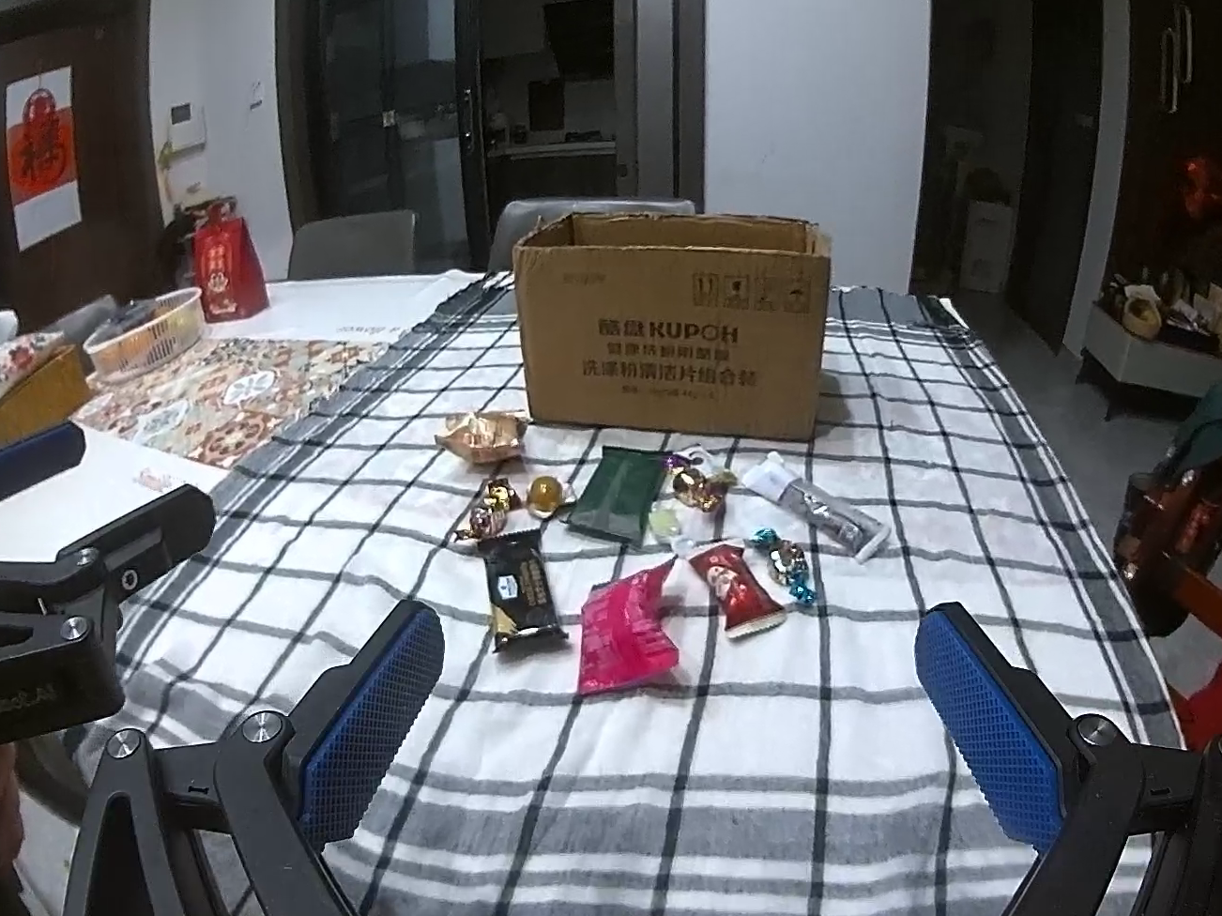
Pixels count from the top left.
Starting a slow downward pan at the top of the picture, which would a viewer see before the other: the gold pastry packet near [482, 433] or the black packet near [521, 587]? Answer: The gold pastry packet
If this photo were flipped top to bottom, would the white-grey sachet near [813, 504] appear to the right or left of the dark green packet near [619, 491]? Answer: Right
If the robot exchanged the positions of the white-grey sachet near [813, 504] and the black packet near [521, 587], would the black packet near [521, 587] appear on the left or right of the white-grey sachet near [813, 504]? Answer: Right
With focus locked on the dark green packet near [619, 491], does the pink packet near [625, 631] sit in front of the focus or behind the focus? Answer: In front of the focus
If the robot clears objects from left to right in the image, which does it pick first, the red packet near [740, 585] or the gold pastry packet near [482, 433]? Answer: The gold pastry packet
